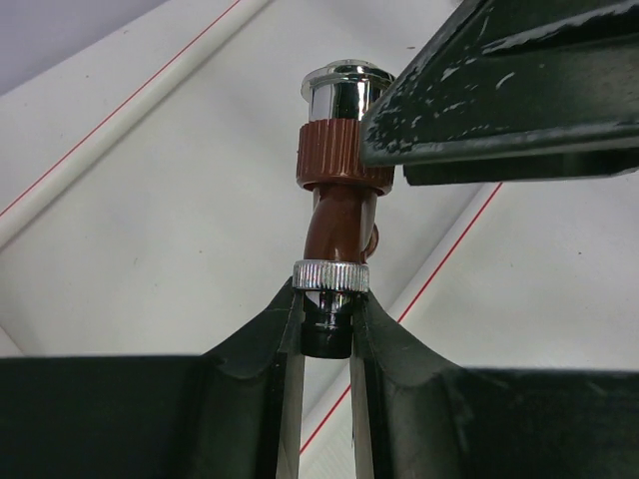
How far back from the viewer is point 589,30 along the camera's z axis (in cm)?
7.9

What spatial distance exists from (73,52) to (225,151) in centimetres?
28.3

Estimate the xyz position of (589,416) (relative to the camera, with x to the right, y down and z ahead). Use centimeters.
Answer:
(2.1, 1.4, 3.1)

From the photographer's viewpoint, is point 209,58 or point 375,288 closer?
point 375,288

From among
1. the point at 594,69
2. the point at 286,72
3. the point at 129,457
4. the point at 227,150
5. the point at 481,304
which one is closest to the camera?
the point at 129,457

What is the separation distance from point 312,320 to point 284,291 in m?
0.01

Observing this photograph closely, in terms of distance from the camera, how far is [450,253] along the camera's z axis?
14.04 inches

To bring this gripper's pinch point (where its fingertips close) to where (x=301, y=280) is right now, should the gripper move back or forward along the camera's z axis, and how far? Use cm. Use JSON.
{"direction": "back", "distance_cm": 2.8}

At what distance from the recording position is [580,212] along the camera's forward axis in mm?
368

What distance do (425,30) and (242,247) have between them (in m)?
0.34

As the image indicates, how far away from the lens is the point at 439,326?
0.34 meters

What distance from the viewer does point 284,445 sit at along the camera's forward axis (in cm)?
6.6

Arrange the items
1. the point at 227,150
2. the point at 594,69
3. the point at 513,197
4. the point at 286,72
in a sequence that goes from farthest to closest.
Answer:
1. the point at 286,72
2. the point at 227,150
3. the point at 513,197
4. the point at 594,69

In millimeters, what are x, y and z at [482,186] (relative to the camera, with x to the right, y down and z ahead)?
(158, -54, 388)

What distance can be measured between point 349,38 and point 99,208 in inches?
13.87

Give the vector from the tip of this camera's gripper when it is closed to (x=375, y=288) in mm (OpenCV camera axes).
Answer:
(46, 26, 210)

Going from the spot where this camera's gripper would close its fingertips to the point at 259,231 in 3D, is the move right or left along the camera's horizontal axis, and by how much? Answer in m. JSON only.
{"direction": "left", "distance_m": 0.067}

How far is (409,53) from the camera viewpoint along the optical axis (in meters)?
0.46

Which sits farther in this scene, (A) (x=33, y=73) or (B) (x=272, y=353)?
(A) (x=33, y=73)

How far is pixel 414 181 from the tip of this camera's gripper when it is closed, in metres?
0.06

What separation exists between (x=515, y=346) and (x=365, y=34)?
15.29 inches

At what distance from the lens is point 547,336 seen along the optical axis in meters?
0.33

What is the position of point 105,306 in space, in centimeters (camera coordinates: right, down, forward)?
(-21.5, 6.5, 37.9)

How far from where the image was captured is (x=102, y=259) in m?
0.40

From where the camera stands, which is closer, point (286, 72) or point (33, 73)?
point (286, 72)

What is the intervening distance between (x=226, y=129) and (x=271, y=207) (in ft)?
0.38

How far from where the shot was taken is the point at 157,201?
0.42m
